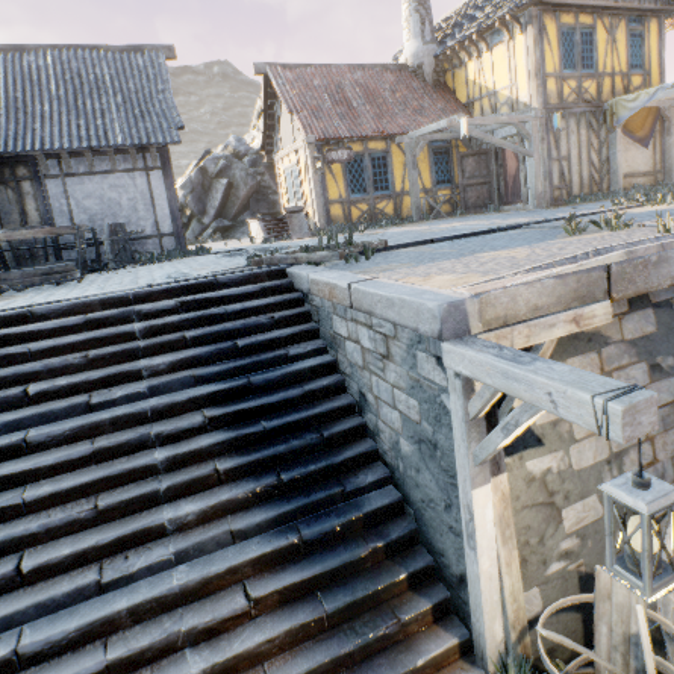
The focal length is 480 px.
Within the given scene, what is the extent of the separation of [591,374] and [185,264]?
31.0 feet

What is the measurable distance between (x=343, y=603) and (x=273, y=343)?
3067 millimetres

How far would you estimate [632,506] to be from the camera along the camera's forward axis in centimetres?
248

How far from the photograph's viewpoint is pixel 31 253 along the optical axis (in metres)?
11.2

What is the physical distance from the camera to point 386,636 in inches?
173

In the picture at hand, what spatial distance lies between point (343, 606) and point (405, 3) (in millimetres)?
19509

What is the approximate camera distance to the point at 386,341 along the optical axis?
4.64 metres

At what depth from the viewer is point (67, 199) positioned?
1237cm

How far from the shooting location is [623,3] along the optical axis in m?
13.9

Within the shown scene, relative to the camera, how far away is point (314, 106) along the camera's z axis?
15.0 metres

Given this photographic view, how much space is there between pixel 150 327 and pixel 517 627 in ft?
16.5

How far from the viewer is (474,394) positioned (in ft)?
11.8

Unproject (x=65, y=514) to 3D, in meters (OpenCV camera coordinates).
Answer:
(-2.45, 1.57, 4.72)

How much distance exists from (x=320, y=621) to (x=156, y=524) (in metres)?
1.70

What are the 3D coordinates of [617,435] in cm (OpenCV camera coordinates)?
(135, 46, 232)

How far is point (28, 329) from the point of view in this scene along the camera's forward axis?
6009mm

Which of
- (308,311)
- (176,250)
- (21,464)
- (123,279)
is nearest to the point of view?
(21,464)

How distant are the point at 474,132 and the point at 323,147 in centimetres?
466

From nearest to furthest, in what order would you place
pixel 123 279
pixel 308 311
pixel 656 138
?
1. pixel 308 311
2. pixel 123 279
3. pixel 656 138

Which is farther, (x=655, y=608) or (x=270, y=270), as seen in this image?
(x=270, y=270)

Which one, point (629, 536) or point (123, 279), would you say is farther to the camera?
point (123, 279)

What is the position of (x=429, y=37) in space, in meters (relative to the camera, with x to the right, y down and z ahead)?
(3.47, -11.28, 16.94)

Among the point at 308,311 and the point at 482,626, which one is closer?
the point at 482,626
